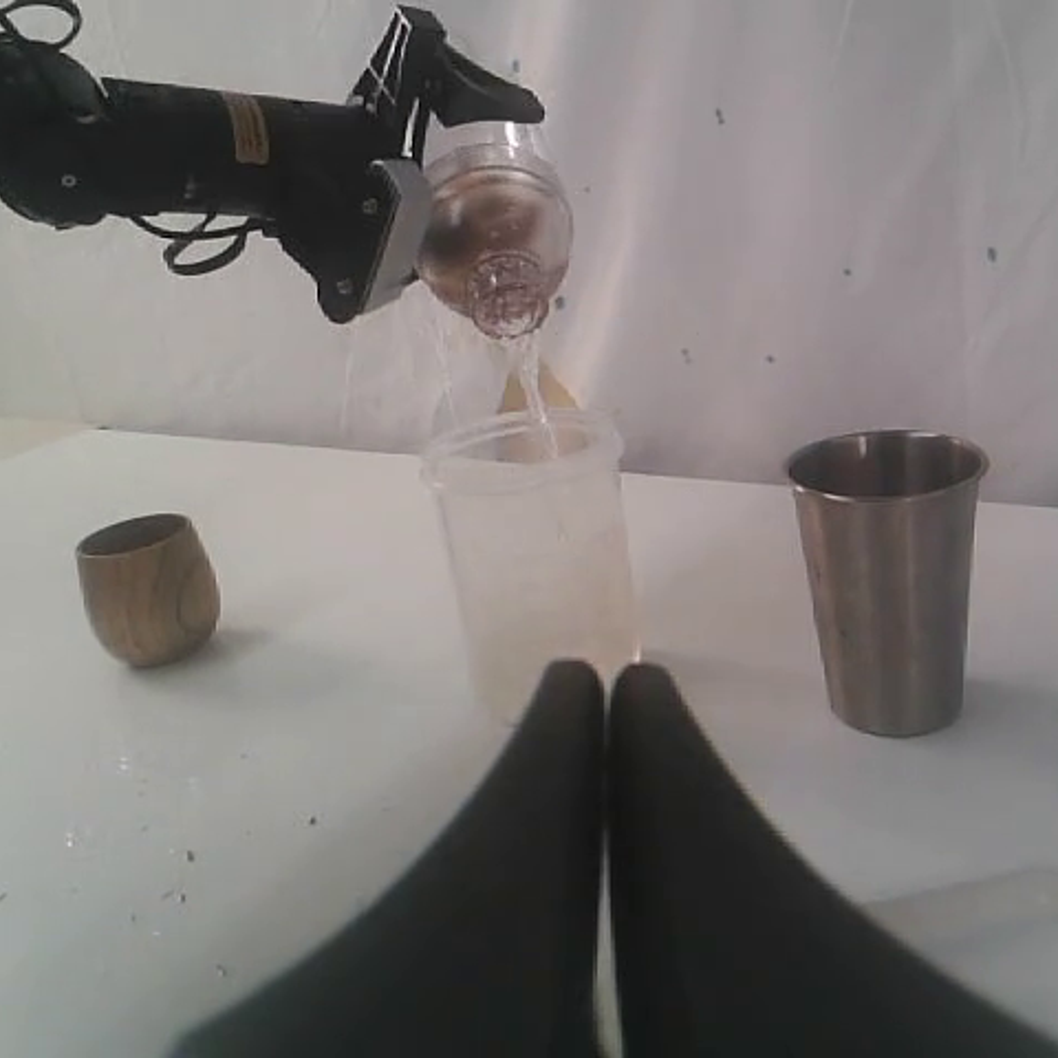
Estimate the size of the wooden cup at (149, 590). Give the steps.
True size ~ 9.6 cm
Edge pixels: (126, 520), (173, 660)
Apparent size = sqrt((173 - 126)**2 + (660 - 520)**2) = 148 px
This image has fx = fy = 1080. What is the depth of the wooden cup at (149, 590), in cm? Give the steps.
Depth = focal length * true size / apparent size = 1080 * 9.6 / 148 = 70.1 cm
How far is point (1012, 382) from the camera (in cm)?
74.6
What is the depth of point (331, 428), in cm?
114.8
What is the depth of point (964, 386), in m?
0.764
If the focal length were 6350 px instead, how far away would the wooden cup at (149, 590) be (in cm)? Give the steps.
Depth = focal length * true size / apparent size = 6350 * 9.6 / 148 = 411.9 cm
